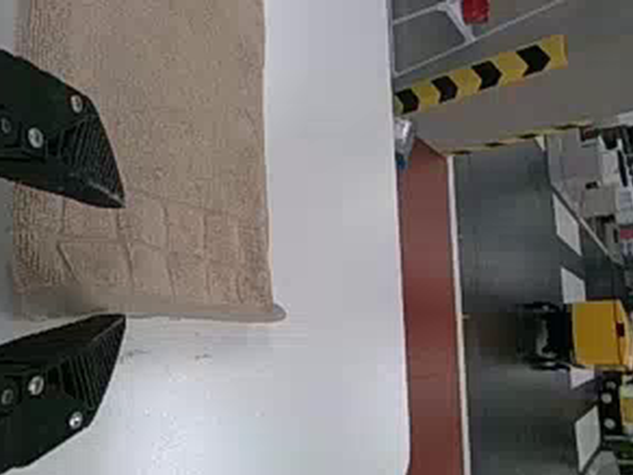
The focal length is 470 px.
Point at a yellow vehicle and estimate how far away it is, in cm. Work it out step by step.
Location: (586, 339)
Endpoints: (580, 305), (582, 366)
Apparent size = sqrt((582 - 580)^2 + (366 - 305)^2) = 61 px
Physical size: about 51.9 cm
Depth = focal length * physical size / apparent size = 470 * 51.9 / 61 = 399.9 cm
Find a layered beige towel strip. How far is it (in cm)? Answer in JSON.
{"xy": [165, 257], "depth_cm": 25.5}
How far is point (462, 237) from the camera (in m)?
3.183
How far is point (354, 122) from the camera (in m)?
0.456
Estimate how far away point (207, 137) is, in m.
0.289
